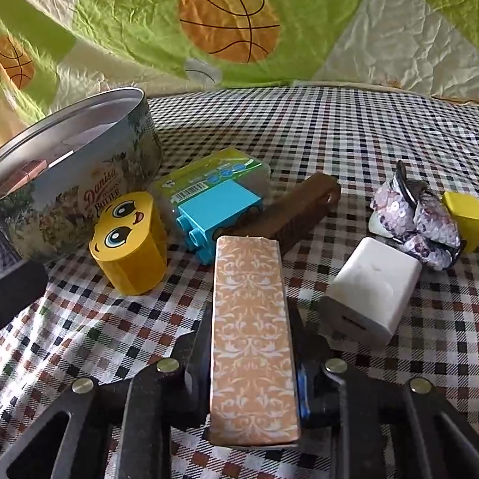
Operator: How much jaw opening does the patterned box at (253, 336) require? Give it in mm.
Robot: 25
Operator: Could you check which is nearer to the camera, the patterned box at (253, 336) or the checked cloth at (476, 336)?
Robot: patterned box
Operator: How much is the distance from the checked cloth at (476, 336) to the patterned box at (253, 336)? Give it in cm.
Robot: 12.3
